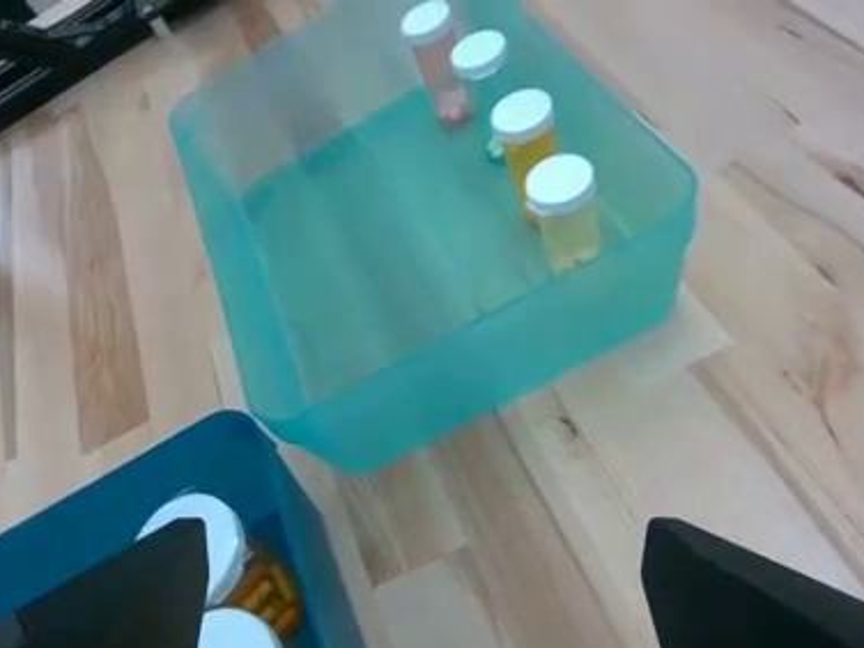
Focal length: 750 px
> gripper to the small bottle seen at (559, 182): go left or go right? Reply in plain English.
To grasp the small bottle seen at (559, 182), the jaws have to slide right.
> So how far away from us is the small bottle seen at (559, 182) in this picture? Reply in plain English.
From the look of it, the small bottle seen at (559, 182) is 29.4 cm from the camera.
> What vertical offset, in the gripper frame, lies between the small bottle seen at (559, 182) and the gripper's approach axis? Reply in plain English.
Relative to where the jaws point in the wrist view, the small bottle seen at (559, 182) is 4.1 cm up.
